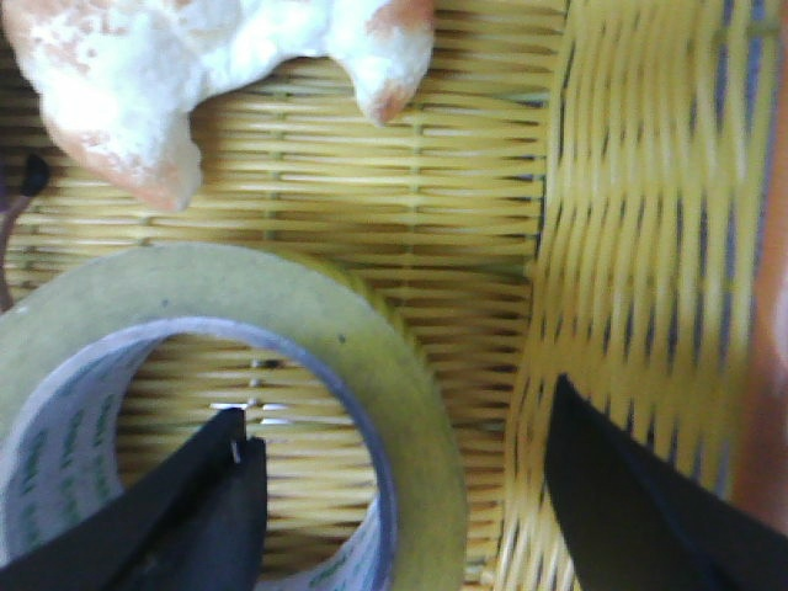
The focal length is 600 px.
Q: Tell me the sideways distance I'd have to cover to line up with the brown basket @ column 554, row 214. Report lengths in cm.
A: Right: 4.2 centimetres
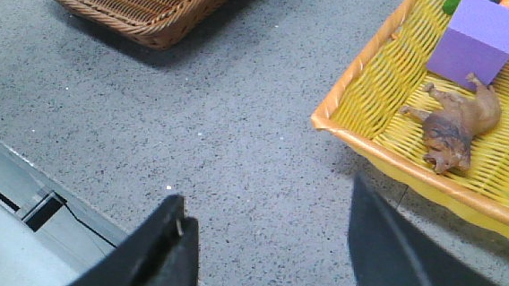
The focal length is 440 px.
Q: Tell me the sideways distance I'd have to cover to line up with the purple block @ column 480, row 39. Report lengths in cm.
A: Right: 18.9 centimetres
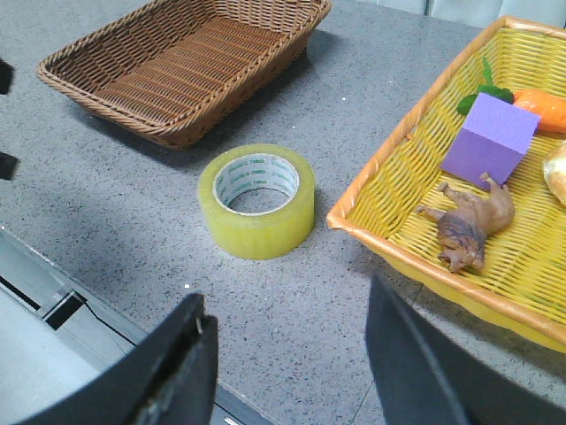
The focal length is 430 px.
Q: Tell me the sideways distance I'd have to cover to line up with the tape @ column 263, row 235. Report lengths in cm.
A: Left: 1.9 centimetres
